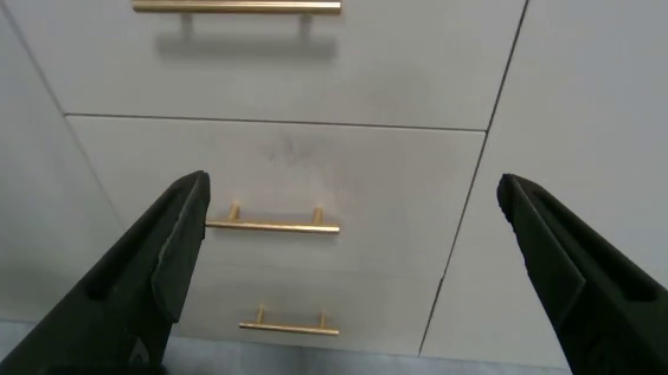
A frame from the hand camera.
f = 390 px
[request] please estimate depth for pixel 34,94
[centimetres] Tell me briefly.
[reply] From where the picture was taken, pixel 34,94 is about 33.3 cm away.
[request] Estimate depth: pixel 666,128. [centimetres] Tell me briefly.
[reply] Pixel 666,128 sits 31.4 cm from the camera.
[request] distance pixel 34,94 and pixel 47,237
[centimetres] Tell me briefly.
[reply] The distance from pixel 34,94 to pixel 47,237 is 23.6 cm.
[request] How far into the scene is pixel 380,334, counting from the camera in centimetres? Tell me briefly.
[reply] The distance from the camera to pixel 380,334 is 58.1 cm.
